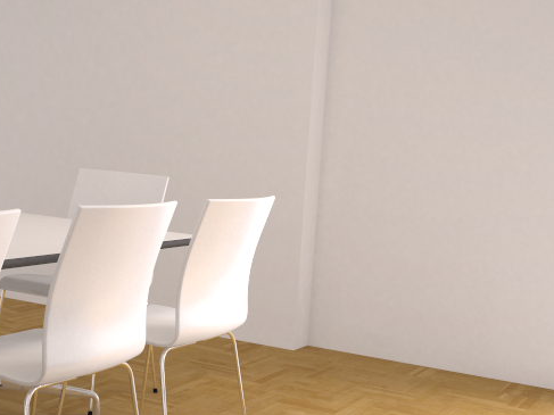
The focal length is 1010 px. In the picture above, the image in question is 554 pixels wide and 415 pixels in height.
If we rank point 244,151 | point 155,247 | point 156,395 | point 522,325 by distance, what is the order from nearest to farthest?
point 155,247 → point 156,395 → point 522,325 → point 244,151

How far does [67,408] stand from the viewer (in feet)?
13.1

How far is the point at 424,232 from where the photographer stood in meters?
5.31

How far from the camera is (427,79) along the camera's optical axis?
5.27 m

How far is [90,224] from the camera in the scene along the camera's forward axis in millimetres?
2560

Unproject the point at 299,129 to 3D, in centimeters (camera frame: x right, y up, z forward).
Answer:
(12, 42, 539)

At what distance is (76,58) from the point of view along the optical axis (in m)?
6.01

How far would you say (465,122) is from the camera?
17.0ft

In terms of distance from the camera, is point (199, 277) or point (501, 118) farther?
point (501, 118)

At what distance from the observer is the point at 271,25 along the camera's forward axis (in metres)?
5.44

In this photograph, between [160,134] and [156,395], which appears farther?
[160,134]

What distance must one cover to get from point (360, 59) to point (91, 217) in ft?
10.2

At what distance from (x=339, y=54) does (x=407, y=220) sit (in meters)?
0.97

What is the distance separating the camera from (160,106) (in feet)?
18.9

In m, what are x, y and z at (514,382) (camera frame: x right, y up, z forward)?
(1.17, -0.86, 5.14)

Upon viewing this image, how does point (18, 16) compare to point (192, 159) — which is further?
point (18, 16)

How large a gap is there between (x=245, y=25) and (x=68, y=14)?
4.01 ft

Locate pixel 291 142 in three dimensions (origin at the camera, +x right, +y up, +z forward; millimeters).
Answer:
(78, 349, 5414)

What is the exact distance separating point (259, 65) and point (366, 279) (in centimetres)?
129

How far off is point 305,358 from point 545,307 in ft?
3.98

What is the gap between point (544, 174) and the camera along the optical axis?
504cm

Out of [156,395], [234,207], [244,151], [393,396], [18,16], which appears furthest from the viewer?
[18,16]

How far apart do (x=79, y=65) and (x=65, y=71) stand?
107 millimetres
